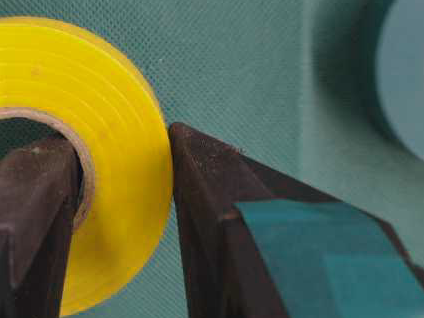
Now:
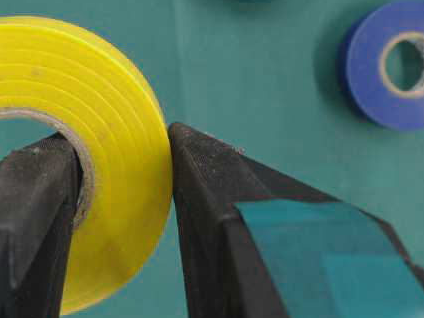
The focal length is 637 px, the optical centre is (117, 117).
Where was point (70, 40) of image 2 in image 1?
moved
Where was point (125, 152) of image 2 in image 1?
moved
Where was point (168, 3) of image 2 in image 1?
[290, 153]
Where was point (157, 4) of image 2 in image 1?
[268, 154]
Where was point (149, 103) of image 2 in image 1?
moved
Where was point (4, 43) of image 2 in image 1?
moved
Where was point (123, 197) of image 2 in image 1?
moved
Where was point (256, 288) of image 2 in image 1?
on the gripper
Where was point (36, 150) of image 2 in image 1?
on the gripper
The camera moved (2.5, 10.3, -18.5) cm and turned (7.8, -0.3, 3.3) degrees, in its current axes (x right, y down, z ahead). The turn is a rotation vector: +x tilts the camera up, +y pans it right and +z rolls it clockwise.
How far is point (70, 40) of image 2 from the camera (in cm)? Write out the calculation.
Match in image 1: it moved, so can't triangulate
Depth ≈ 14.0 cm
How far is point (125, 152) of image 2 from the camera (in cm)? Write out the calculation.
Match in image 1: it moved, so can't triangulate
Depth ≈ 14.8 cm
